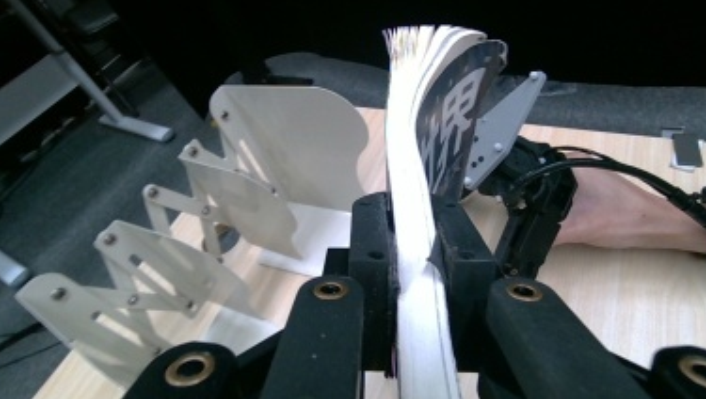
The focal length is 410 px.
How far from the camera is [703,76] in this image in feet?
3.327

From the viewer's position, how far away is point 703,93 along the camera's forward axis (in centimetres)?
111.0

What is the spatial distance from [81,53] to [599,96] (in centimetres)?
218.4

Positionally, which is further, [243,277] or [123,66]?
[123,66]

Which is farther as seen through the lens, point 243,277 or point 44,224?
point 44,224

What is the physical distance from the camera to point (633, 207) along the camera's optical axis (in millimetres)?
319

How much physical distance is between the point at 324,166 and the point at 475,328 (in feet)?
1.120

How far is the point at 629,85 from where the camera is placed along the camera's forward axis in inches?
44.36

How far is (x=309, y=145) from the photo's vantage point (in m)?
0.394

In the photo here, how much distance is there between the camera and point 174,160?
5.718 feet

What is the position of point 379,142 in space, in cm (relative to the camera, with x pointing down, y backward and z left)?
(-7.4, -52.6, -3.5)

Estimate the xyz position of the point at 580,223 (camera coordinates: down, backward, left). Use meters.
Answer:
(0.019, -0.320, -0.183)

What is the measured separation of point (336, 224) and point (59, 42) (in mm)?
1922

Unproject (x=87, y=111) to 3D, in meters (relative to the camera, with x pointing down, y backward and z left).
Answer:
(-0.470, -2.252, 1.425)

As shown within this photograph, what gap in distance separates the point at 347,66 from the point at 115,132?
3.918 feet

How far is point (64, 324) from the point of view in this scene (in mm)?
290

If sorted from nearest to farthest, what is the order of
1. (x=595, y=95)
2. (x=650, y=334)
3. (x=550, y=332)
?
(x=550, y=332) → (x=650, y=334) → (x=595, y=95)

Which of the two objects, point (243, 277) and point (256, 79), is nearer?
point (243, 277)

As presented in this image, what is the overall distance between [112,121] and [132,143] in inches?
8.68

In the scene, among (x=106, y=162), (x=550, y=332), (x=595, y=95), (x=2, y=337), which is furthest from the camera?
(x=106, y=162)

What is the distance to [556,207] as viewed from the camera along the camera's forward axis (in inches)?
11.72

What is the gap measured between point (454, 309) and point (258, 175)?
0.383 m

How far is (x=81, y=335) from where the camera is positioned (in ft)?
0.993
